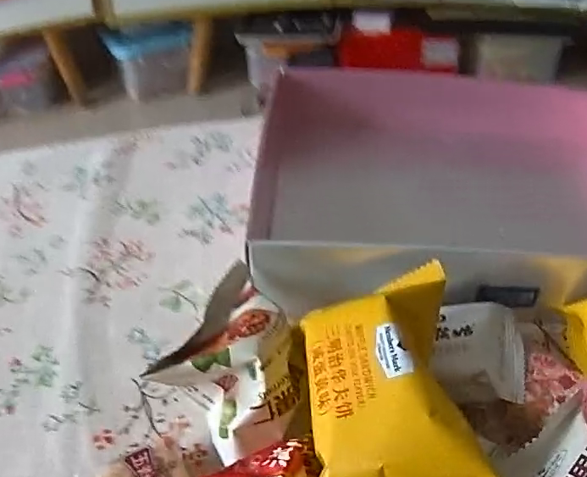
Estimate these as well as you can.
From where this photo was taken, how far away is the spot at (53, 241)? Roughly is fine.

Estimated at 15 in.

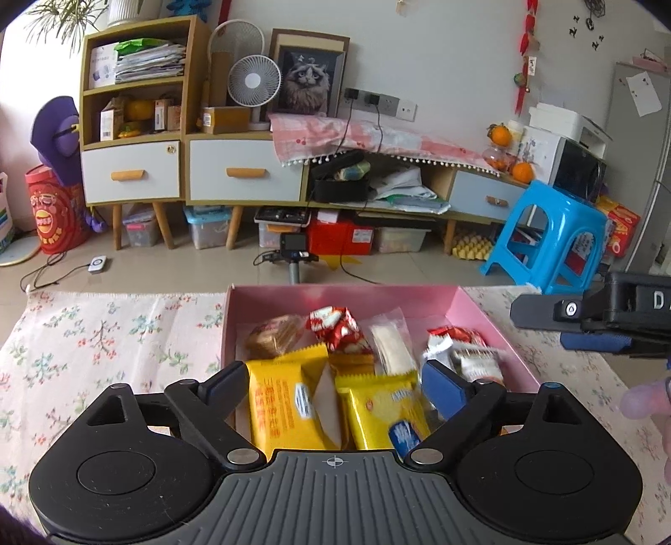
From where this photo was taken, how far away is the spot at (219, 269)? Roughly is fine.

Estimated at 38 in.

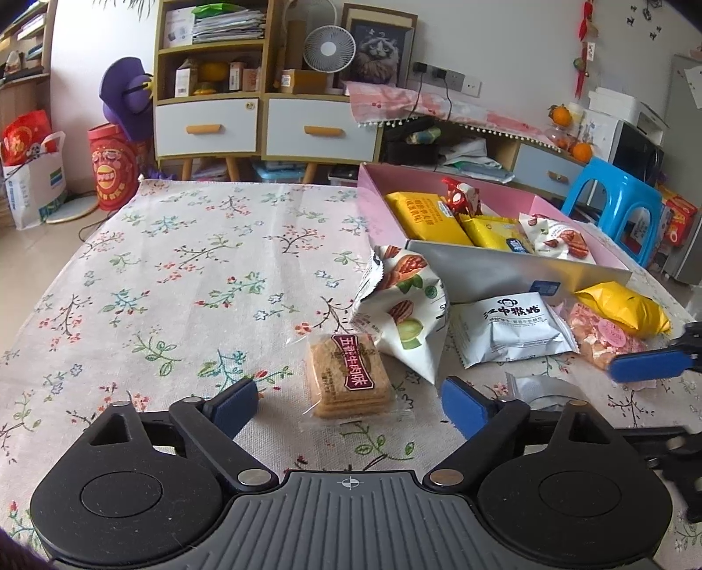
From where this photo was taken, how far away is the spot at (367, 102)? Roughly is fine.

Estimated at 36 in.

